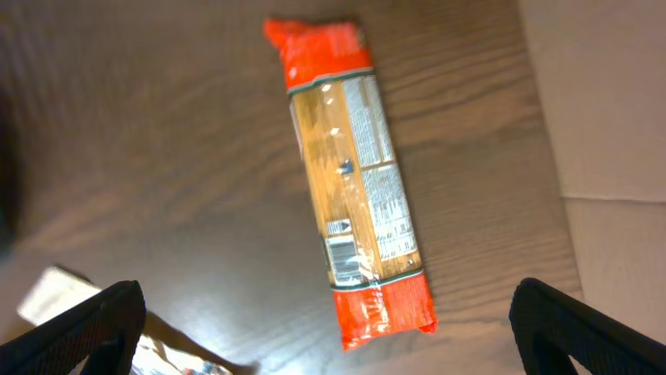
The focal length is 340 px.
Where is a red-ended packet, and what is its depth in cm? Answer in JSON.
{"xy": [354, 198], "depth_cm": 29.2}
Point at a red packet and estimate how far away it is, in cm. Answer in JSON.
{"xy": [354, 177], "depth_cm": 29.1}
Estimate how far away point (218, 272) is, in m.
0.321
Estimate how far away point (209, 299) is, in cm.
32.1
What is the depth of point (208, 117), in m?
0.319
